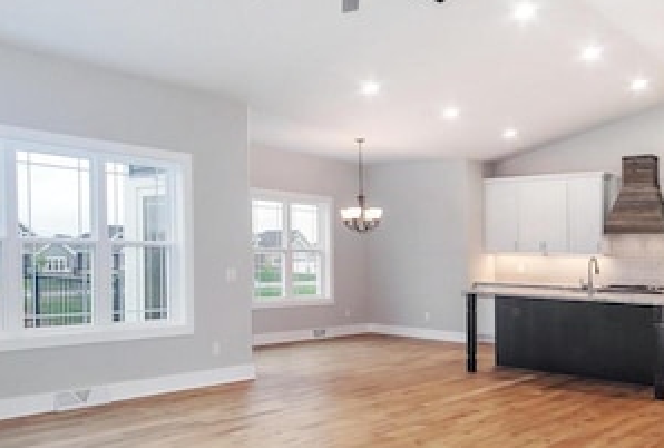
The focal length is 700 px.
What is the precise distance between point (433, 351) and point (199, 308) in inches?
144

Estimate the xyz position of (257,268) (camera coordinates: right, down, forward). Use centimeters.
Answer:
(-105, 64, 987)

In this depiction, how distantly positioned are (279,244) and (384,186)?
79.1 inches

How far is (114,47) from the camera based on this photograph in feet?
18.6

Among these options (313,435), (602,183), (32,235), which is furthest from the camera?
(602,183)

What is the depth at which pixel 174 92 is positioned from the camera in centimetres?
663

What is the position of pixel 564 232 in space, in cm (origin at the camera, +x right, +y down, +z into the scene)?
(310, 13, 931)

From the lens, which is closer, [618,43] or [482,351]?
[618,43]

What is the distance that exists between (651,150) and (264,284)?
17.7 feet

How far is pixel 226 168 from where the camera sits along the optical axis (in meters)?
7.04

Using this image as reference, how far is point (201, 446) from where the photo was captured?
181 inches

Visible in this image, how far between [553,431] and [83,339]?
3821mm

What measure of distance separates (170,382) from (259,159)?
13.4 ft

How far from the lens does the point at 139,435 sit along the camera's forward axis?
488 cm

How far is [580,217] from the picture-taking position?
9.17m

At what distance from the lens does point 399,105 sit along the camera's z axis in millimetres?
7852

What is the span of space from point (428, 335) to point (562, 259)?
2241 mm

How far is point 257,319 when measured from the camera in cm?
967

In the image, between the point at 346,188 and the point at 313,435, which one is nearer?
the point at 313,435

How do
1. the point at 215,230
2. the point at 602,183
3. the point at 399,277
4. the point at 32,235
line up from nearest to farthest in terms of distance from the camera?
1. the point at 32,235
2. the point at 215,230
3. the point at 602,183
4. the point at 399,277

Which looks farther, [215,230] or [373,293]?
[373,293]

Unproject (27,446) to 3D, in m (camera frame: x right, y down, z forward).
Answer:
(-2.01, 1.48, 4.62)

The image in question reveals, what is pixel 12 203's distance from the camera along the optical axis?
5.62 meters
